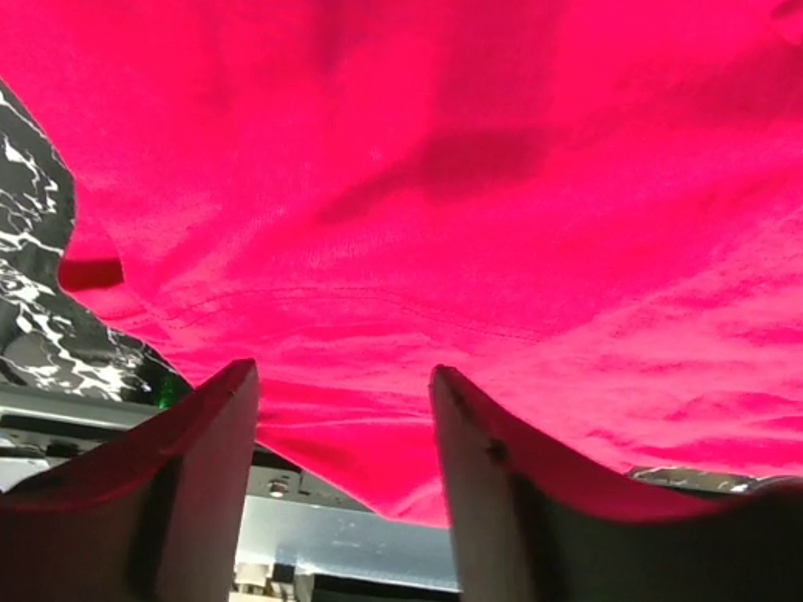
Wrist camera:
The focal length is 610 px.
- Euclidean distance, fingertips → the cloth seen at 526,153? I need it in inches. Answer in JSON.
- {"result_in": 2.7}
